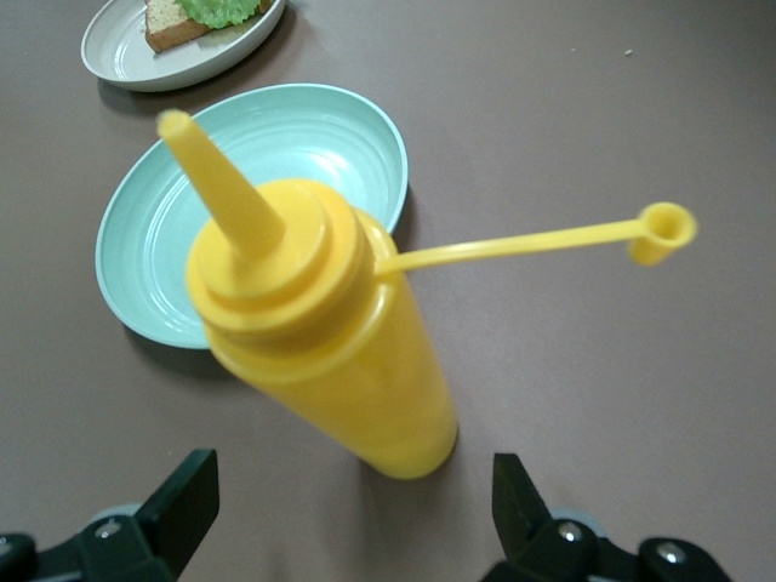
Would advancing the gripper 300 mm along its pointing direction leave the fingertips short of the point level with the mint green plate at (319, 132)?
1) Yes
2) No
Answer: 2
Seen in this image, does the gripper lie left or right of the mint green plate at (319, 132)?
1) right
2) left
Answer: 1
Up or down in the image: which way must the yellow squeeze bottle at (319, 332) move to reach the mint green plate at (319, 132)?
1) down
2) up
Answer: 2
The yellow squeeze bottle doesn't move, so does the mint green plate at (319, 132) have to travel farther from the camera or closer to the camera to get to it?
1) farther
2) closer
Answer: 2
